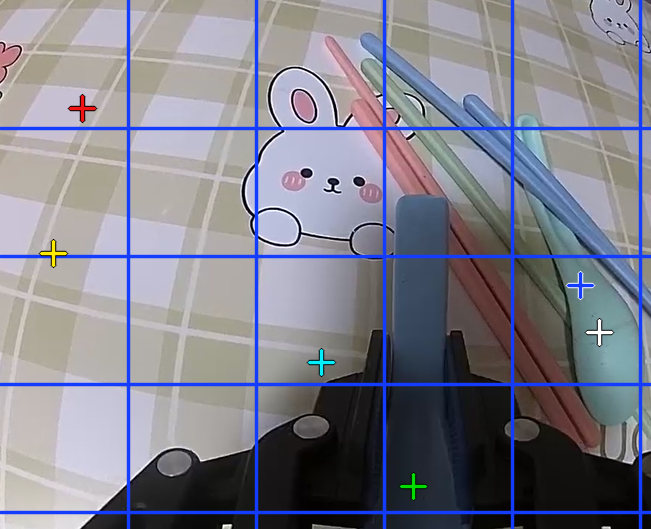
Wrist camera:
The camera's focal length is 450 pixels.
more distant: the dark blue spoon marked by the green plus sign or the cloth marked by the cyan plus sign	the cloth
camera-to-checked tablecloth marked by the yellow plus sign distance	0.150 m
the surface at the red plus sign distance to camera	0.176 m
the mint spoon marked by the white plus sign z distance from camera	0.144 m
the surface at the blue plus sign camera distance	0.158 m
